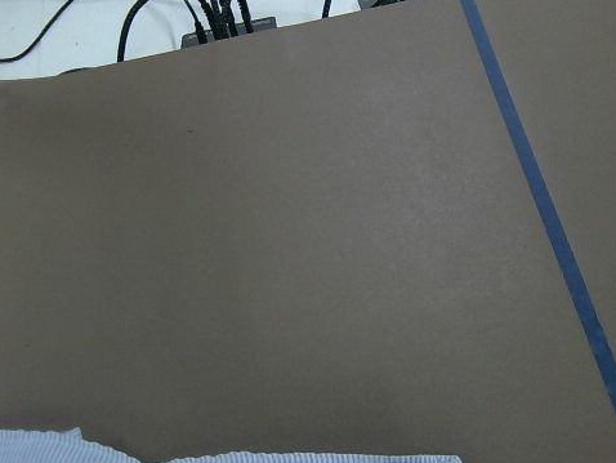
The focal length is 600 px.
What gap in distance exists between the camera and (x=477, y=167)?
378 millimetres

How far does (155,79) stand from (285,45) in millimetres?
100

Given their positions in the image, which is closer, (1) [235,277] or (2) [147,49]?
(1) [235,277]

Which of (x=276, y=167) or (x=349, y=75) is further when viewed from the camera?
(x=349, y=75)

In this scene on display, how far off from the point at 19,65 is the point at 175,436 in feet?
1.55

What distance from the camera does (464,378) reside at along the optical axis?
320 mm

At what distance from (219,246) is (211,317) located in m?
0.05

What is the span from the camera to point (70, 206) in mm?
405

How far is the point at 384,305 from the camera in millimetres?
344

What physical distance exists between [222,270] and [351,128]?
13.0 centimetres

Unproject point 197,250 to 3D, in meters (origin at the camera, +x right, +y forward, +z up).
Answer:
(-0.069, 0.377, -0.012)

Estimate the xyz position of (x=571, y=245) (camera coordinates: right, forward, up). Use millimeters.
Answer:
(155, 346, -8)

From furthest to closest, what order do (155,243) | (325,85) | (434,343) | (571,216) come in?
(325,85) → (155,243) → (571,216) → (434,343)

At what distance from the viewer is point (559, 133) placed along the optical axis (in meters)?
0.38

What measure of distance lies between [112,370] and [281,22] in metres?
0.39

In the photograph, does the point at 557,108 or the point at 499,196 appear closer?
the point at 499,196

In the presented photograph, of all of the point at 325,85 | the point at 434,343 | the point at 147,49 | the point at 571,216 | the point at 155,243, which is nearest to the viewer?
the point at 434,343

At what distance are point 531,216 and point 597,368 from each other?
3.78 inches

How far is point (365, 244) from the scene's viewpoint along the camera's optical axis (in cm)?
36.4

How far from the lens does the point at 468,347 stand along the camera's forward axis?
32.7cm

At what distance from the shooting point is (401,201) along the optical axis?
14.73 inches

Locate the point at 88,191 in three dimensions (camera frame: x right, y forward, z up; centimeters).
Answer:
(-14.9, 40.9, 2.7)

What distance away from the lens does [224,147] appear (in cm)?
41.2
